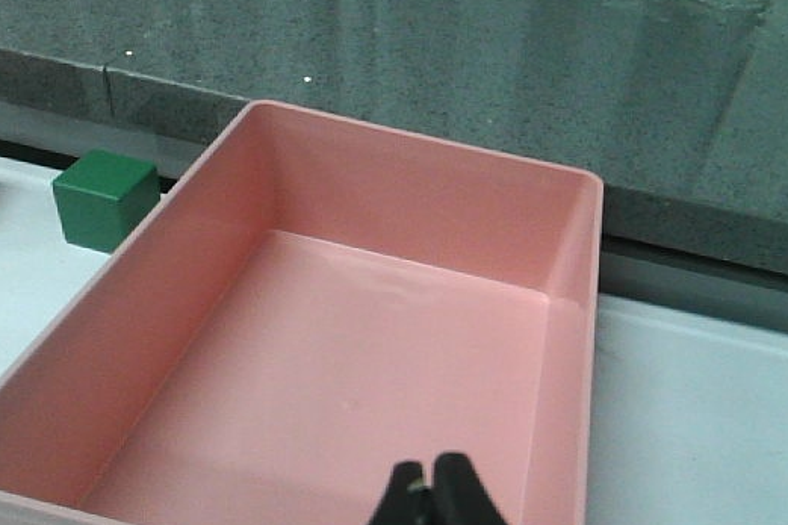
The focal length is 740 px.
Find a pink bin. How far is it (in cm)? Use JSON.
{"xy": [351, 297], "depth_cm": 50.1}
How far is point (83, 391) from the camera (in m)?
0.349
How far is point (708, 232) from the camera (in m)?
0.491
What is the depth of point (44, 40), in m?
0.527
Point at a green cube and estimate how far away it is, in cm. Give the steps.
Location: (106, 191)
Edges: (65, 233), (138, 160)
Span in pixels = sqrt((138 - 65)^2 + (233 - 160)^2) = 103 px
Actual span ≈ 6.9 cm
Depth = focal length * actual span / span in pixels = 740 * 6.9 / 103 = 49.6 cm
